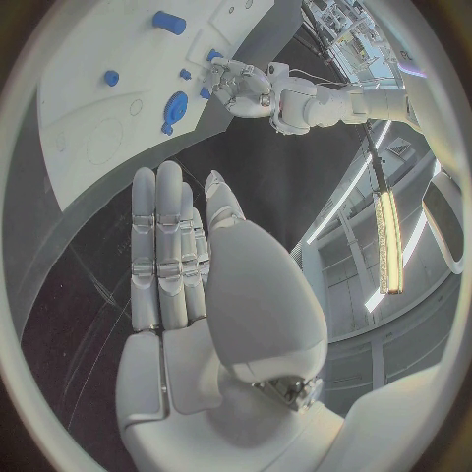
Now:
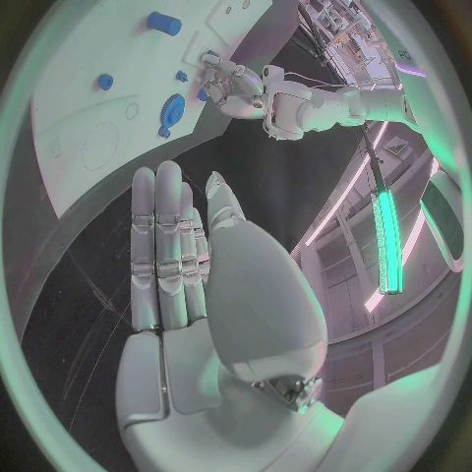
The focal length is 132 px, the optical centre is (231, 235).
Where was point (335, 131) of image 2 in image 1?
[338, 128]
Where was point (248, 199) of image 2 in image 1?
[249, 196]
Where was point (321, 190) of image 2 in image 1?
[322, 188]
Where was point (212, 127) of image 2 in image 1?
[215, 124]
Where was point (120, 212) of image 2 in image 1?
[122, 208]
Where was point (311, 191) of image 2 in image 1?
[312, 189]
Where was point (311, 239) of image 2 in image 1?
[312, 238]
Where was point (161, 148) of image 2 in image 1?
[164, 145]
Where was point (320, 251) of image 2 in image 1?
[321, 250]
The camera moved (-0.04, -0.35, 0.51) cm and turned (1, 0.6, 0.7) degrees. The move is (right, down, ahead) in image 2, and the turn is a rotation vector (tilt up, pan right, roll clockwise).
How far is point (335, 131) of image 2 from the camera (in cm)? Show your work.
Match in image 1: (338, 128)
Lens distortion: too large to triangulate
Depth ≈ 81.8 cm
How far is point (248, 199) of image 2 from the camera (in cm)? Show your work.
Match in image 1: (249, 196)
Lens distortion: too large to triangulate
Depth ≈ 115.6 cm
